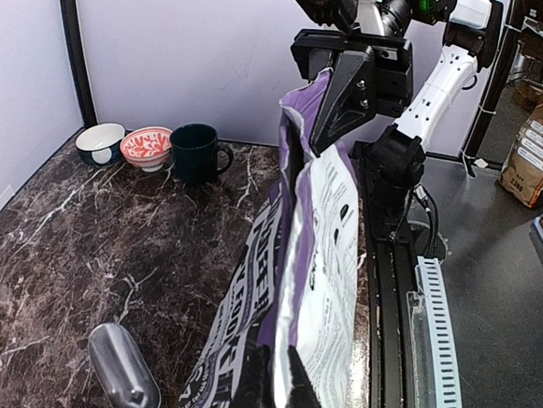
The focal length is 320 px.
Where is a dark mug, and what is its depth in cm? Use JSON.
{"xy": [201, 152], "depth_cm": 55.1}
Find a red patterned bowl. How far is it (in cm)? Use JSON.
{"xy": [145, 147], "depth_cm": 64.2}
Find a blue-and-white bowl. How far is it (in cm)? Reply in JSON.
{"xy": [97, 144], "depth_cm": 58.0}
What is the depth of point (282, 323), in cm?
8.0
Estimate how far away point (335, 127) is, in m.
0.232
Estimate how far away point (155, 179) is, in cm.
60.4
